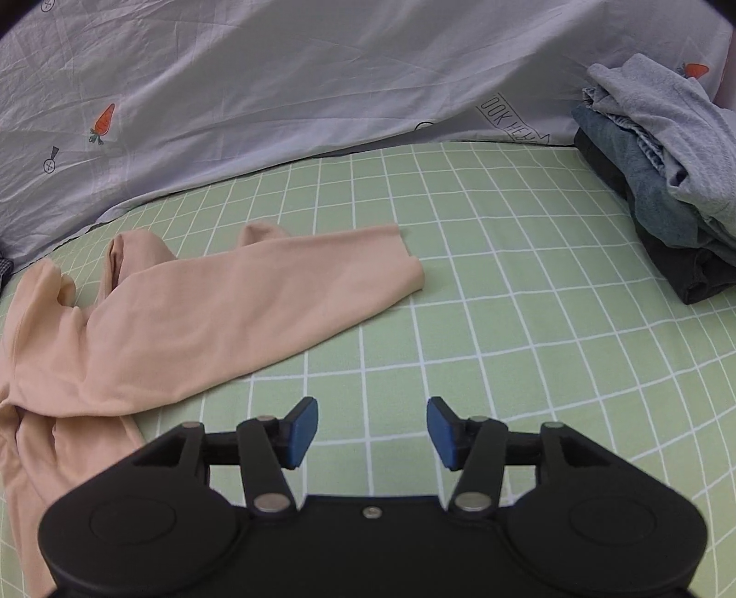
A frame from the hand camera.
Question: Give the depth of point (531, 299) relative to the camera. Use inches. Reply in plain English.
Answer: The camera is separated from point (531, 299) by 9.4 in.

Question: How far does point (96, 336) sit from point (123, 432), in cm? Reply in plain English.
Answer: Point (123, 432) and point (96, 336) sit about 9.0 cm from each other.

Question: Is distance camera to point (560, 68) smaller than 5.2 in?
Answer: No.

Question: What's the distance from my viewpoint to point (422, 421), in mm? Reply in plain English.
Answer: The depth of point (422, 421) is 195 mm.

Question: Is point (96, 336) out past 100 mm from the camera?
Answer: Yes.

